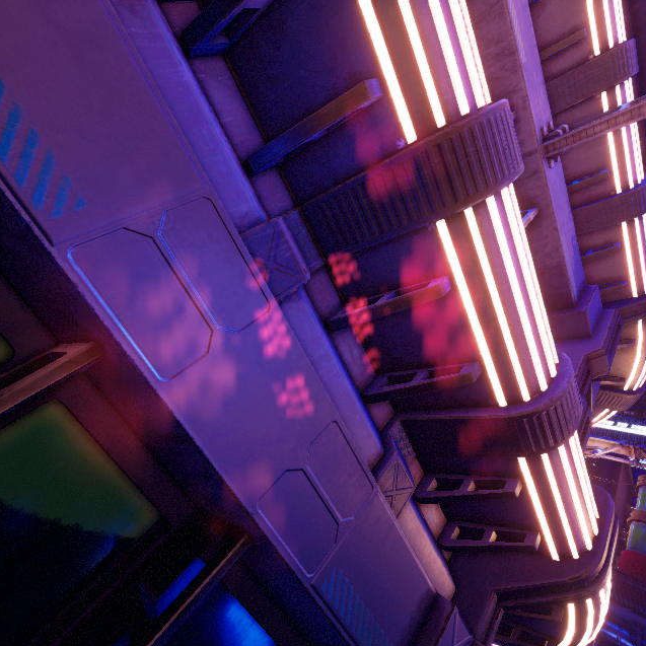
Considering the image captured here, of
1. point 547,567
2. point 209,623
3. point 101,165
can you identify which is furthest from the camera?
point 547,567

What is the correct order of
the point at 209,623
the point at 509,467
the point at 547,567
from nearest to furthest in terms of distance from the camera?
the point at 209,623
the point at 509,467
the point at 547,567

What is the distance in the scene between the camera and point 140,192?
1.24 m

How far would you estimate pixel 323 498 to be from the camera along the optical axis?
5.69ft

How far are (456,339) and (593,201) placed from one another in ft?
15.4

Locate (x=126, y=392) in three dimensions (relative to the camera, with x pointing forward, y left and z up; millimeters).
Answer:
(1402, 852, -303)

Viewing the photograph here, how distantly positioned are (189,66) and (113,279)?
1.37 metres

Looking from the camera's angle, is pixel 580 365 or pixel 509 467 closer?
pixel 509 467

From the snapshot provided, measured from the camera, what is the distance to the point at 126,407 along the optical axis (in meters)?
1.51

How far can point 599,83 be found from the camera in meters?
4.29

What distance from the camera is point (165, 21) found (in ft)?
5.56

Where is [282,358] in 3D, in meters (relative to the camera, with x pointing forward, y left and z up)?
(1.60, 0.20, -0.18)

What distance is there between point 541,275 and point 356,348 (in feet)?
11.4

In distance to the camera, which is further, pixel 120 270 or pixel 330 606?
pixel 330 606

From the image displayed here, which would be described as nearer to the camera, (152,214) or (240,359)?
(152,214)

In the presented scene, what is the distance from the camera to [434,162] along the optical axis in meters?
1.69

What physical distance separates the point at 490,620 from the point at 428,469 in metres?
1.39

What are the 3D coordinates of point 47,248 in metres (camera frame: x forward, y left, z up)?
(1.07, 0.91, 0.24)

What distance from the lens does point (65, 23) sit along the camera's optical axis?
111 centimetres

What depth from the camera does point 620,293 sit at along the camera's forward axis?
5436mm

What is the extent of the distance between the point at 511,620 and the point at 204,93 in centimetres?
588

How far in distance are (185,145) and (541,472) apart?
3.16 metres

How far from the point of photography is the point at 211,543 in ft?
5.95
